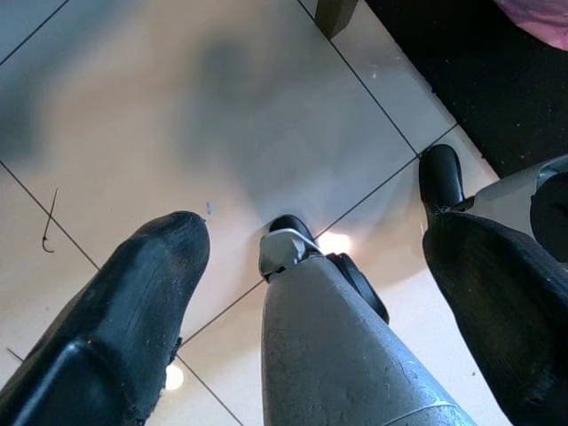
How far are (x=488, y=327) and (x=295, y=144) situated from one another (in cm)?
57.4

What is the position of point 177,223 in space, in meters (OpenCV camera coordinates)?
(-0.026, 0.003, 0.087)

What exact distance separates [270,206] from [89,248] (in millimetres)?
337

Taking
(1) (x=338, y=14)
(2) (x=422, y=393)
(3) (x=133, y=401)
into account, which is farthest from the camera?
(1) (x=338, y=14)

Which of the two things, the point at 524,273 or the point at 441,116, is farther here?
the point at 441,116

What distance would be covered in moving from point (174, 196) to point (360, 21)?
44.6 centimetres

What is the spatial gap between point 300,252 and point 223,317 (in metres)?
0.379

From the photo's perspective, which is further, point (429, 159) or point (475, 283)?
point (429, 159)

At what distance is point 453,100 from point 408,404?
2.070ft

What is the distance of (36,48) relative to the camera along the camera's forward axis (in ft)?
2.144

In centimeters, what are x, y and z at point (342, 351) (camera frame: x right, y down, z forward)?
(2.2, 5.5, 14.0)

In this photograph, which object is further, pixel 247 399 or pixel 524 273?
pixel 247 399

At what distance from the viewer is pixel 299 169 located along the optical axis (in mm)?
635

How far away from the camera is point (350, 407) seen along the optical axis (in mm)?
116

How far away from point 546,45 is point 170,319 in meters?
0.776

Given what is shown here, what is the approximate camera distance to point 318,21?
608 mm

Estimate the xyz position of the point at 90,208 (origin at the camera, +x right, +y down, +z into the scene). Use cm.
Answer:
(-35.3, -0.7, 64.8)

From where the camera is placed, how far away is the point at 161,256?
0.073 meters

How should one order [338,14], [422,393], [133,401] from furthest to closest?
[338,14]
[422,393]
[133,401]

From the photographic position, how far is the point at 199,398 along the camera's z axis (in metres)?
0.668

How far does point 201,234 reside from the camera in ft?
0.318

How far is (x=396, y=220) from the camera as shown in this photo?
25.61 inches

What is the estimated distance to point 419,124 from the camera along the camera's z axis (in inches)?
24.79
